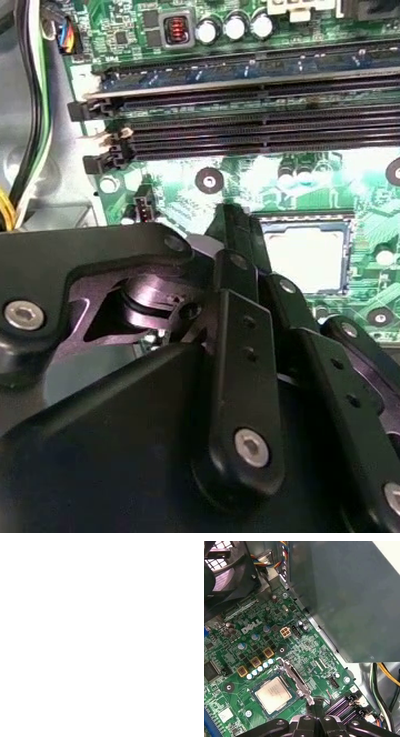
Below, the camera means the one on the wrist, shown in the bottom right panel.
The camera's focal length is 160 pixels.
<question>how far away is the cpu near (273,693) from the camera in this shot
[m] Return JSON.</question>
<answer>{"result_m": 0.186}</answer>
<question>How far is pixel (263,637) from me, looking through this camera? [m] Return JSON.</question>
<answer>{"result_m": 0.202}</answer>
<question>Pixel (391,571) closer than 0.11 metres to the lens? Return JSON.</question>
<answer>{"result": true}</answer>
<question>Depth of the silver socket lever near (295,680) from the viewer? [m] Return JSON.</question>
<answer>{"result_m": 0.191}</answer>
